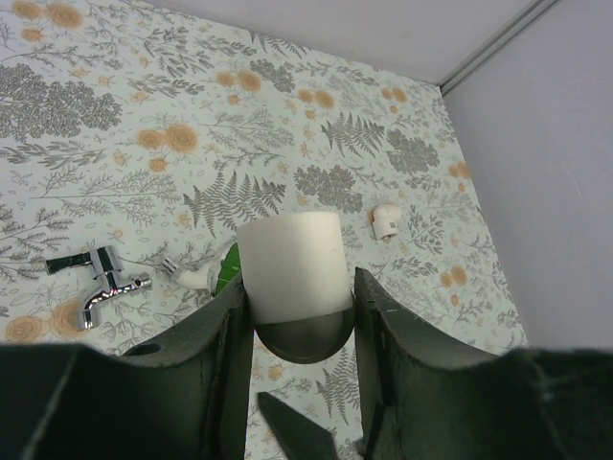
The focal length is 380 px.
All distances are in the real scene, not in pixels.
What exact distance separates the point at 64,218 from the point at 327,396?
0.380 m

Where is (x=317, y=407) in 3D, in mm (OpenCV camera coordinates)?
(7, 225, 477)

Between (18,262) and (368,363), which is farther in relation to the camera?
(18,262)

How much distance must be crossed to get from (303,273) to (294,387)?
40.3 cm

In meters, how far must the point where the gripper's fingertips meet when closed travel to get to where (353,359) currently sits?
0.416

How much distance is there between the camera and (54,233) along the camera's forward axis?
1.318 feet

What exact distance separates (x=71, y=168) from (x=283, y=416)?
0.383m

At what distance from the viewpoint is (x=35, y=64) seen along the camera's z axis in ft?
1.495

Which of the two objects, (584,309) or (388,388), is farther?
(584,309)

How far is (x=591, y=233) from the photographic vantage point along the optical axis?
2.271 feet

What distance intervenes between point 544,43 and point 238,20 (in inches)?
23.84

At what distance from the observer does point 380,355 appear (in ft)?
0.314

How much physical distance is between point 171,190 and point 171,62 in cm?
21.1

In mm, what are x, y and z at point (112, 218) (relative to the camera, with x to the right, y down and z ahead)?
(-234, -15, 437)

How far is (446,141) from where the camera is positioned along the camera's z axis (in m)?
0.842

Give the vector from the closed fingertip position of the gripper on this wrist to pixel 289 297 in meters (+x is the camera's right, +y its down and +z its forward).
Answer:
(-0.005, 0.001, -0.035)

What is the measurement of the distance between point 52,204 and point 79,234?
4.4cm

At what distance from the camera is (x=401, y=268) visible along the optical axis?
2.083 feet

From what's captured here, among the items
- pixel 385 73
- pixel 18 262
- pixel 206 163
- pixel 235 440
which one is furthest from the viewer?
pixel 385 73

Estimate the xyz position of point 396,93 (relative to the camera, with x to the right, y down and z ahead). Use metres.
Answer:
(0.182, -0.298, 0.811)

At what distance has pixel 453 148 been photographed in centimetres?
84.6

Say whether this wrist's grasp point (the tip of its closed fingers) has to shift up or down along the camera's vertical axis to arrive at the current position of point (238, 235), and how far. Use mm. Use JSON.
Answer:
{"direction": "up", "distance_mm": 18}

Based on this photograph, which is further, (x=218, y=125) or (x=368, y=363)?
(x=218, y=125)

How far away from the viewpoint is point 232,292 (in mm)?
124

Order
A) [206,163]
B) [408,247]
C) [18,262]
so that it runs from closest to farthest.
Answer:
[18,262]
[206,163]
[408,247]

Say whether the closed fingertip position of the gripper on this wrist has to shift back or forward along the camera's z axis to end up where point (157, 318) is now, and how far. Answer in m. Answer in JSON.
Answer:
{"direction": "forward", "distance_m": 0.273}

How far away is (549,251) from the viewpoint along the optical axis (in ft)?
2.475
